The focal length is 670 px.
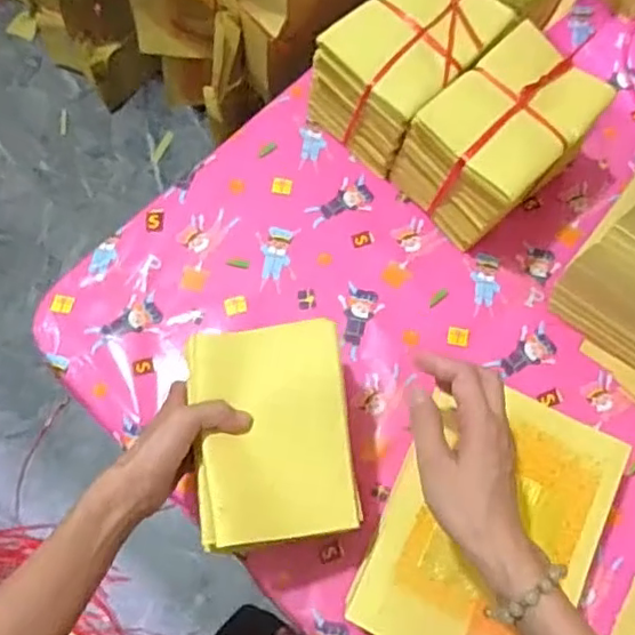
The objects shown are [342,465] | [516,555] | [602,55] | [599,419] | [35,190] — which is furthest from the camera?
[35,190]

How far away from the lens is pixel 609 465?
563 mm

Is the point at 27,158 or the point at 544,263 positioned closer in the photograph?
the point at 544,263

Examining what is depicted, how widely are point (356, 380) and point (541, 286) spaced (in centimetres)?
22.4

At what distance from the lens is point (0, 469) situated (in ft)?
4.477

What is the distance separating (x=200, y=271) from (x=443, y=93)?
0.298 metres

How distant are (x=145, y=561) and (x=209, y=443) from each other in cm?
89.3

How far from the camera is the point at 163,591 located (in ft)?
4.207

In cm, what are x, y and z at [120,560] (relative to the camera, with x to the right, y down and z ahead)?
(-36.5, 44.9, 126.9)

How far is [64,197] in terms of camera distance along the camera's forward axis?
1521 mm

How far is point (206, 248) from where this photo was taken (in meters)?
0.703

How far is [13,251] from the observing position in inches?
57.27

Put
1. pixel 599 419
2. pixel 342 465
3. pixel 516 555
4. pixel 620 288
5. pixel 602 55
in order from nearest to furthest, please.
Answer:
pixel 516 555 < pixel 342 465 < pixel 620 288 < pixel 599 419 < pixel 602 55

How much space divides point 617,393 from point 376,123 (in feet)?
1.184

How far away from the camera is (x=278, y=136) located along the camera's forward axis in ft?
2.465

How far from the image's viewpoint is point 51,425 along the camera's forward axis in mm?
1392

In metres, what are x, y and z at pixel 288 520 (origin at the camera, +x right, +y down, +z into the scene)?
(-0.021, 0.151, 0.505)

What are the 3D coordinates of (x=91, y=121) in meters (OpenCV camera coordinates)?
(-0.532, -0.463, 1.594)

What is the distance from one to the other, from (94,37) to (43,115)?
0.246 meters

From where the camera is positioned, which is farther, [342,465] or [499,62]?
[499,62]

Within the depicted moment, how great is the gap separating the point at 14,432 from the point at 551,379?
1120 millimetres

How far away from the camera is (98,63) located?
4.905 feet
